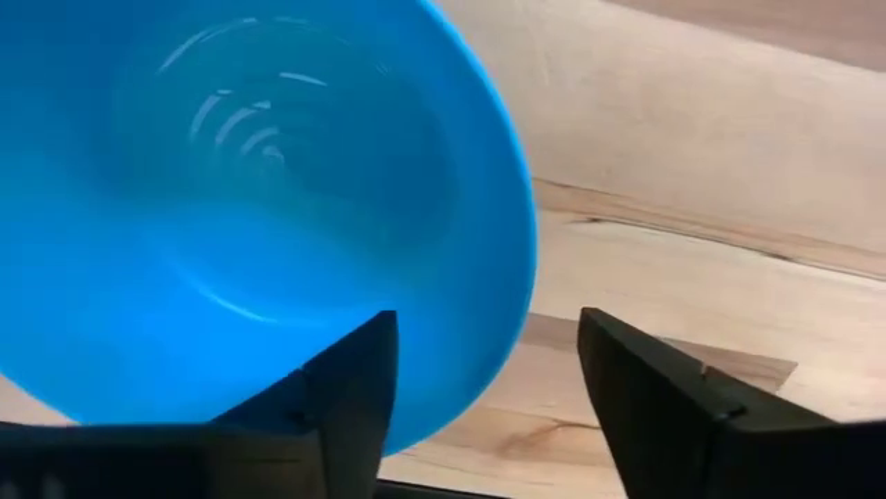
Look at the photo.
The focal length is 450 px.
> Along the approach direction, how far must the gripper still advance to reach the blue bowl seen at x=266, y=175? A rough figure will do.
Projected onto the approach axis, the distance from the fingertips to the blue bowl seen at x=266, y=175 comes to 3 cm.
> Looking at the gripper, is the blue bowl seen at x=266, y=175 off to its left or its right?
Aligning the TCP with the blue bowl seen at x=266, y=175 requires a shift to the left.
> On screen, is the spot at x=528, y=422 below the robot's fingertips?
Yes.
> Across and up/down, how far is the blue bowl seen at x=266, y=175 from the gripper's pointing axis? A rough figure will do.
In the tool frame, pointing the fingers straight at the blue bowl seen at x=266, y=175 calls for a shift of 6 cm to the left and 3 cm up.
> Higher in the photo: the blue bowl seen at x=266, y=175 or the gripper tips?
The blue bowl seen at x=266, y=175 is higher in the photo.
